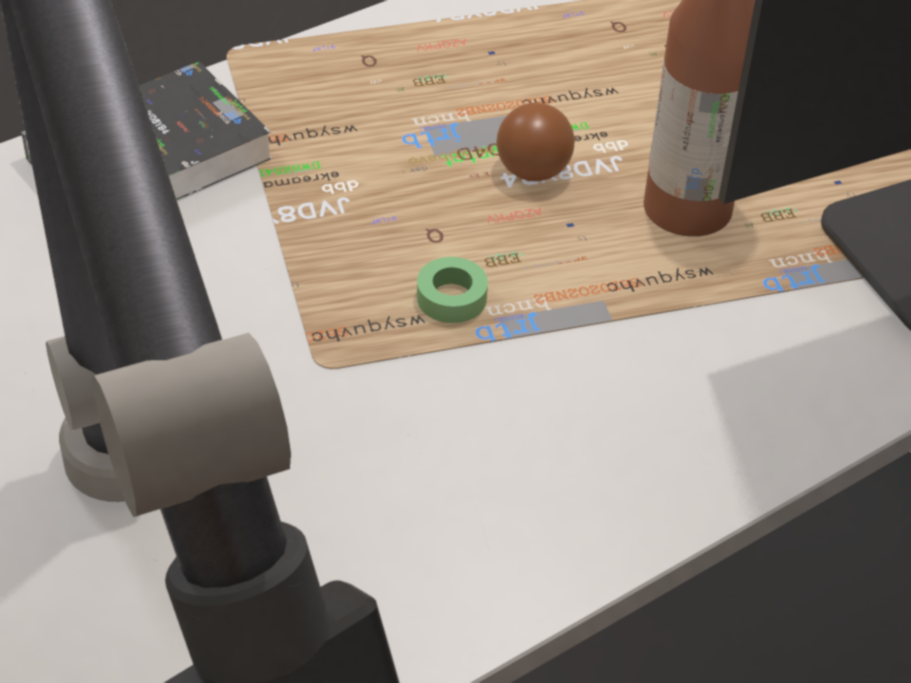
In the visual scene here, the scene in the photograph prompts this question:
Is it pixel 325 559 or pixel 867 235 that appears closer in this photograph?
pixel 325 559

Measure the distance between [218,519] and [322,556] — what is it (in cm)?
46.6

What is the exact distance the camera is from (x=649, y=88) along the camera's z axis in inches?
62.59

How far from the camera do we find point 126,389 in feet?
2.405

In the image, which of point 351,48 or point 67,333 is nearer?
point 67,333

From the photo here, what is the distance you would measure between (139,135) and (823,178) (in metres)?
0.832

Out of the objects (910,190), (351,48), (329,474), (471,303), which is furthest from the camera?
(351,48)

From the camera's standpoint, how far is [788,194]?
1.494 m

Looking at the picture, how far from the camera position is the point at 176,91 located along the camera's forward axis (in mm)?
1517

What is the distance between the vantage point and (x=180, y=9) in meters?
2.766

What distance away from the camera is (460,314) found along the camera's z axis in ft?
4.491

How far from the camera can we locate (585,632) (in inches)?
47.19

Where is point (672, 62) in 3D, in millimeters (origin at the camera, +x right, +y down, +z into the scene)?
(168, -217, 1350)

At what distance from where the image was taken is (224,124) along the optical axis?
1.488m

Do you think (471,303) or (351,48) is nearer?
(471,303)

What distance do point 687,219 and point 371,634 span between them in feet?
2.287

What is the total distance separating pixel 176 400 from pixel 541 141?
0.764 metres

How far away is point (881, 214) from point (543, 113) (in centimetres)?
29.7

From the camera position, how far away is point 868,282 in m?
1.417

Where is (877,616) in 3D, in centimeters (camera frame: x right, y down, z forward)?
(48.4, 31.5, 199.9)

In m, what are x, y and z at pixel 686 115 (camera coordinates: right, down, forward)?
(0.181, -0.177, 1.367)

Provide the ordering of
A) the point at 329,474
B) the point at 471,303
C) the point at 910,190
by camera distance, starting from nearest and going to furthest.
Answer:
the point at 329,474 → the point at 471,303 → the point at 910,190

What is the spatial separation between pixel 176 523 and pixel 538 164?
0.754 metres
